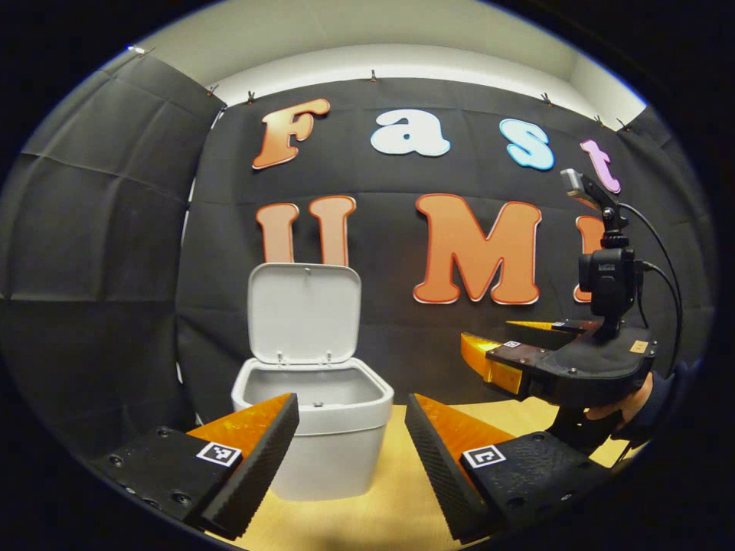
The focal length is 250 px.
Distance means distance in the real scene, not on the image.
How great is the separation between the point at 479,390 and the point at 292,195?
0.924m

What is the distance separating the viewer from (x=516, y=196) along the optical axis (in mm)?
585

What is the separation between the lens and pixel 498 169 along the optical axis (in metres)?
0.593

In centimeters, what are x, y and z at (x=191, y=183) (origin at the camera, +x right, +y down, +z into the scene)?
(-65.8, -40.7, 69.5)

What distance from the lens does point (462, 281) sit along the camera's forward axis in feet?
2.039

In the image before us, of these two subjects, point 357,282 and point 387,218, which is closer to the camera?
point 357,282

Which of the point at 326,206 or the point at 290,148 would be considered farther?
the point at 290,148

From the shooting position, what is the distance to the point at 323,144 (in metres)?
0.705

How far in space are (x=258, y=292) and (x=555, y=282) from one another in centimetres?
77.3

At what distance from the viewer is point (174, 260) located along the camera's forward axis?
0.657 m

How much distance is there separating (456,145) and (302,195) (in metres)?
0.512

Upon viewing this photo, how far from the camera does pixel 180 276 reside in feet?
2.215

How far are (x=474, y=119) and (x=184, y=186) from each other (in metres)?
1.051

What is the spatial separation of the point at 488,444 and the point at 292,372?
1.409 ft

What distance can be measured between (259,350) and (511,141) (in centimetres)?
95.4

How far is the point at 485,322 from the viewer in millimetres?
617

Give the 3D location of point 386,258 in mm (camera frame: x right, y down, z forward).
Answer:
(51, -53, 659)

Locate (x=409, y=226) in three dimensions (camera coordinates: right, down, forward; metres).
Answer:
(0.116, -0.149, 0.644)

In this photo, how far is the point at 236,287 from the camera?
0.717 meters

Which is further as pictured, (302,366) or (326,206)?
(326,206)

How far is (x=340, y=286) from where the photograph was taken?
17.91 inches
